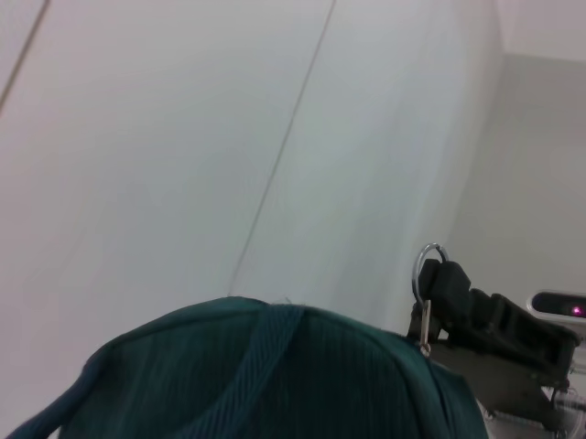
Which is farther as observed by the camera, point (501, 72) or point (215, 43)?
point (501, 72)

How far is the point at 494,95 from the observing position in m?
1.64

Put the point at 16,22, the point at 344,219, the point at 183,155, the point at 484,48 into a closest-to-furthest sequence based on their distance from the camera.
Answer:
the point at 16,22
the point at 183,155
the point at 344,219
the point at 484,48

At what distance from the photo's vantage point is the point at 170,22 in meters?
0.51

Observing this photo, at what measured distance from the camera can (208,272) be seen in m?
0.65

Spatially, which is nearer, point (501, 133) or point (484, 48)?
point (484, 48)

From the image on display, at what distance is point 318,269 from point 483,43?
0.86 m

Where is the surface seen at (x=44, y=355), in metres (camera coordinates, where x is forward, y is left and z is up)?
(0.476, 0.205, -0.113)

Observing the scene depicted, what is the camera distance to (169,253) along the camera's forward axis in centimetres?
58.1

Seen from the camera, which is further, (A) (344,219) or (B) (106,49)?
(A) (344,219)

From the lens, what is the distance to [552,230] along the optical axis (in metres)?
1.58

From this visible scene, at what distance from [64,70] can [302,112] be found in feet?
1.21

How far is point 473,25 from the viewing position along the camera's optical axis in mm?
1297

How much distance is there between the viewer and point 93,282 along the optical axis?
502 mm

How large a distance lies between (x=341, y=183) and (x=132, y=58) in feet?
1.57

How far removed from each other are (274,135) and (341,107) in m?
0.18

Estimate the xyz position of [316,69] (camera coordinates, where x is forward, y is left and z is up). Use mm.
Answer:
(749, -39, 205)

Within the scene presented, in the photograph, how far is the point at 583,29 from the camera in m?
1.59

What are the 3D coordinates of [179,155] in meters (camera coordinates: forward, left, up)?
(0.560, 0.108, 0.066)

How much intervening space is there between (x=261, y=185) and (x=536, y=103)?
1.28 m

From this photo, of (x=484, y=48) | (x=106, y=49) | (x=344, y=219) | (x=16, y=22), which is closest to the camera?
(x=16, y=22)

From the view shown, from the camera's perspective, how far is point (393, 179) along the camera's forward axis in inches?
43.15

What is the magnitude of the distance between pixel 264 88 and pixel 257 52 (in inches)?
1.70
